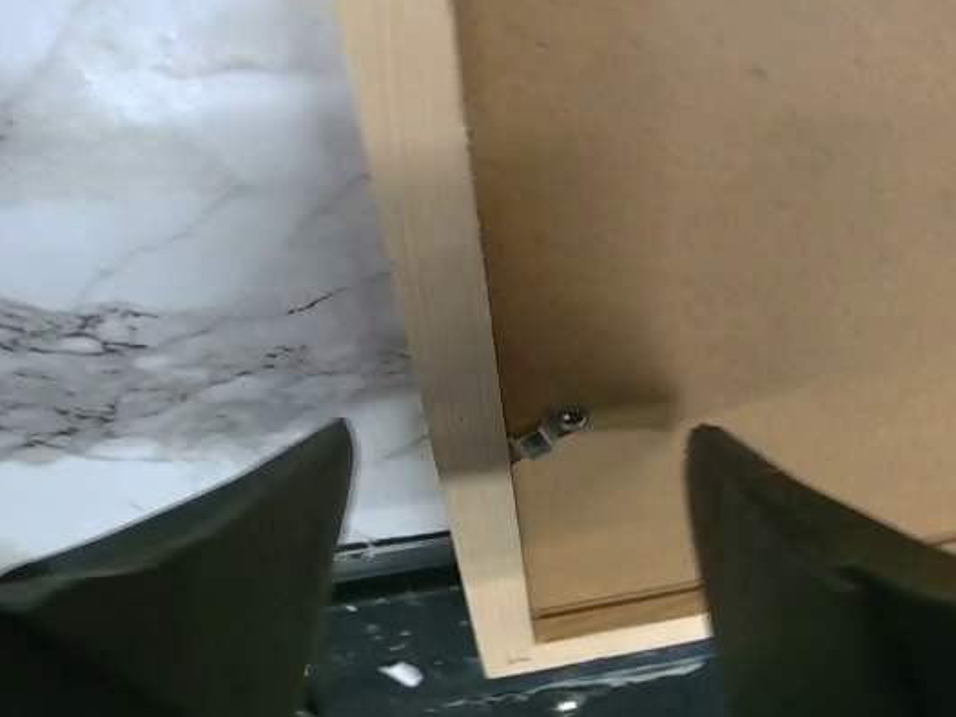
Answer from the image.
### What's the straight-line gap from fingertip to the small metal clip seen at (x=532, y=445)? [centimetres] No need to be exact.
1 centimeter

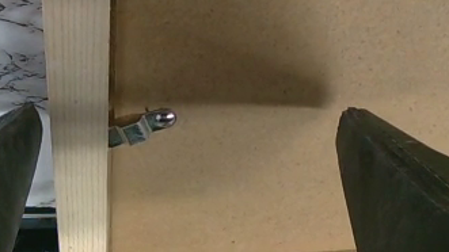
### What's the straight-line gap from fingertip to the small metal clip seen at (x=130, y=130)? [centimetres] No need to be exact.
2 centimeters

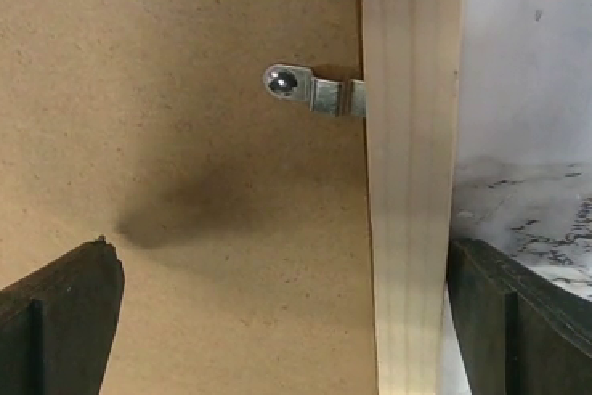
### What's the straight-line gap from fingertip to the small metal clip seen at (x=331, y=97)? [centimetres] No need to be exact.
4 centimeters

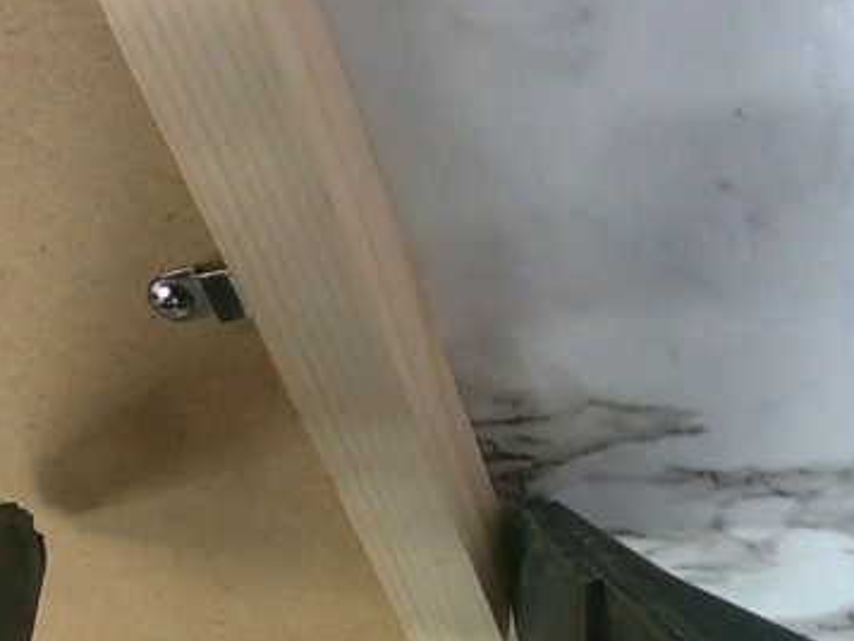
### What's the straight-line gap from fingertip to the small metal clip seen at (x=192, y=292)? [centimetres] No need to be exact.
4 centimeters

